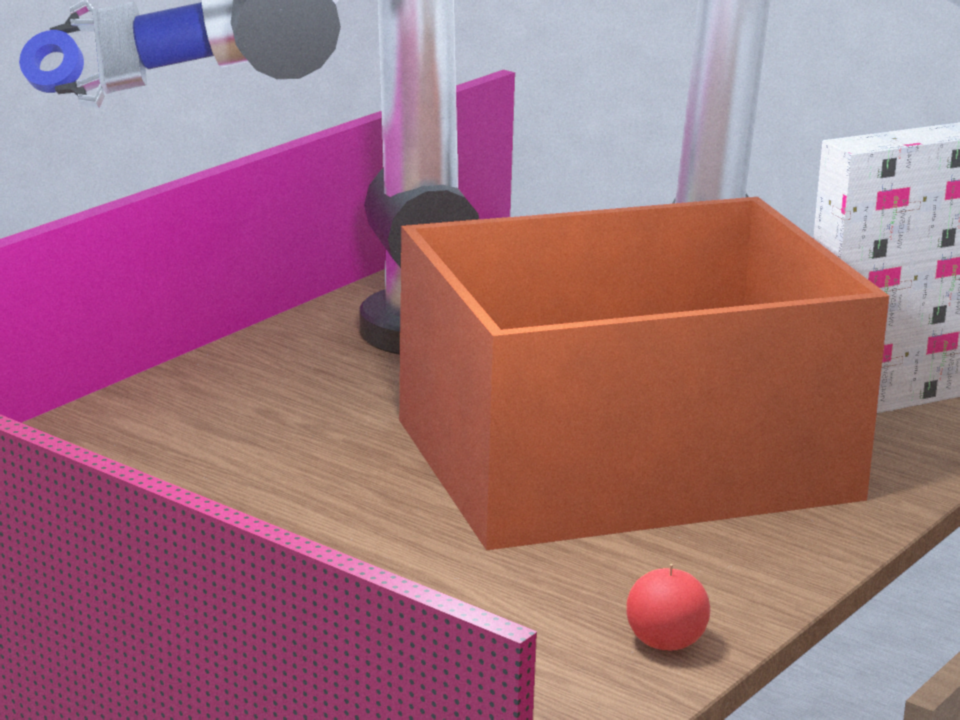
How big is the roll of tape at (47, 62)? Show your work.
Actual size: about 6.3 cm
Edges: (26, 77), (76, 44)
Size in pixels = sqrt((76 - 26)^2 + (77 - 44)^2) = 60 px
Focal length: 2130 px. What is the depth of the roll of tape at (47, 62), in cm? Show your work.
Distance = focal length * actual size / size in pixels = 2130 * 6.3 / 60 = 223.7 cm
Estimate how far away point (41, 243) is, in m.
2.20
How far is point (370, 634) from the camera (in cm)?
156.7
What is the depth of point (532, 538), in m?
2.02
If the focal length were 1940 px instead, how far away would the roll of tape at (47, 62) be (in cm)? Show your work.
Distance = focal length * actual size / size in pixels = 1940 * 6.3 / 60 = 203.7 cm
